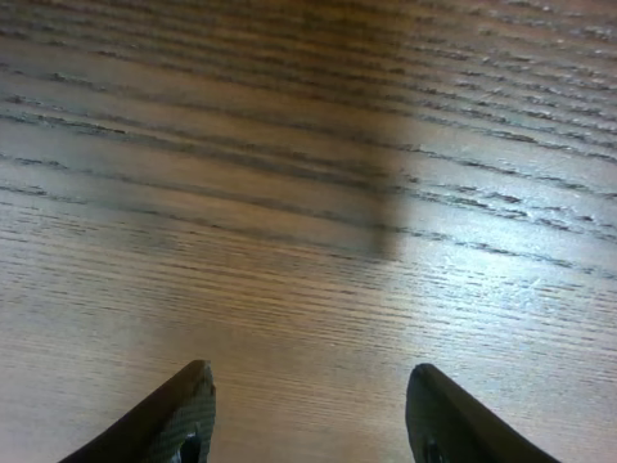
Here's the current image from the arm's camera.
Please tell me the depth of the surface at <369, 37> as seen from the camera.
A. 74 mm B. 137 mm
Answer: A. 74 mm
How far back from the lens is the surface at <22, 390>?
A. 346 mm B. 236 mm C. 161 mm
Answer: C. 161 mm
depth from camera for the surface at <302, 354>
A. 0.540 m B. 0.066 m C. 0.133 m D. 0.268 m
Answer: C. 0.133 m
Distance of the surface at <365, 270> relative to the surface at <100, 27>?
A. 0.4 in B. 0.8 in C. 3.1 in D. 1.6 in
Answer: C. 3.1 in
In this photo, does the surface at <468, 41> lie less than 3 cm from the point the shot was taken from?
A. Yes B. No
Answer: B. No
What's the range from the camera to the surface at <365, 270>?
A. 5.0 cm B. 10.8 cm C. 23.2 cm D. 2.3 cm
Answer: B. 10.8 cm
